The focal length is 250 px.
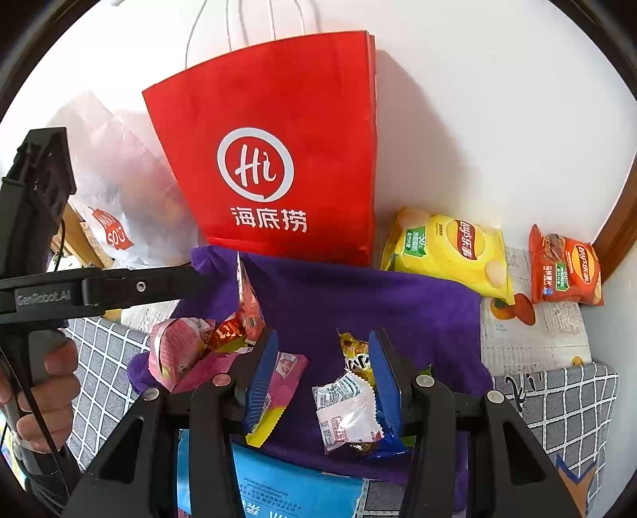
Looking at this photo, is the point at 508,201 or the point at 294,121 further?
the point at 508,201

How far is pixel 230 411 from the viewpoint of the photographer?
6.7 centimetres

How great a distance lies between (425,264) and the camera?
0.886 feet

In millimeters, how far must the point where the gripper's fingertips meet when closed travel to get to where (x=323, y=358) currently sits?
127

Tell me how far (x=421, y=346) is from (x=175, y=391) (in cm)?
24.6

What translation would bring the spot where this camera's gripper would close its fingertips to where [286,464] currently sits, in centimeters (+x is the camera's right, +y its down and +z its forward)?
(-2.9, 11.1, 1.5)

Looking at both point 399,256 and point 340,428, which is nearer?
point 340,428

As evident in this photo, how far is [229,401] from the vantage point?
0.070 metres

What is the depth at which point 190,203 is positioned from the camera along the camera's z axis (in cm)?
27.1

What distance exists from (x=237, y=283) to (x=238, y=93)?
9.18 inches

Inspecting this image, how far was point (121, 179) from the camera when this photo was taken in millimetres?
218

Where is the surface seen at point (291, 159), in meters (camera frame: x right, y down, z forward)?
(-0.029, -0.099, 0.202)

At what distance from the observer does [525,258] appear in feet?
1.014

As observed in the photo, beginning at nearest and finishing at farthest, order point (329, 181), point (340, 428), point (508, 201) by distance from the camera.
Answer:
point (340, 428), point (329, 181), point (508, 201)

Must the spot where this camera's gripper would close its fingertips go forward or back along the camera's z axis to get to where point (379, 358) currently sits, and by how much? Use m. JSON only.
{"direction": "back", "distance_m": 0.029}

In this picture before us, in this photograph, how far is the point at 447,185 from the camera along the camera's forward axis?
0.290 metres

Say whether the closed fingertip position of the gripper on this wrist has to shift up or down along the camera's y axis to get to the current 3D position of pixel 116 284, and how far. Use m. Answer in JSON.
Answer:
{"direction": "up", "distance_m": 0.031}

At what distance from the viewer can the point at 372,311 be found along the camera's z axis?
27.2cm

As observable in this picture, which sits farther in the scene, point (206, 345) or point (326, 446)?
point (206, 345)

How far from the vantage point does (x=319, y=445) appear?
186mm

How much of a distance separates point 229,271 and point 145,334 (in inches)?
6.15

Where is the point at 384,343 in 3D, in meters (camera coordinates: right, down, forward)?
(0.026, 0.031, 0.102)

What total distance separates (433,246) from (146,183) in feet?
1.257

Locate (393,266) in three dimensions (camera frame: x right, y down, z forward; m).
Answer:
(0.083, -0.006, 0.283)

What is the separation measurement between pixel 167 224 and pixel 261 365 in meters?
0.303

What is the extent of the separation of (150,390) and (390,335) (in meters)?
0.235

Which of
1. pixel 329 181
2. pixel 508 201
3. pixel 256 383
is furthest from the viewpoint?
pixel 508 201
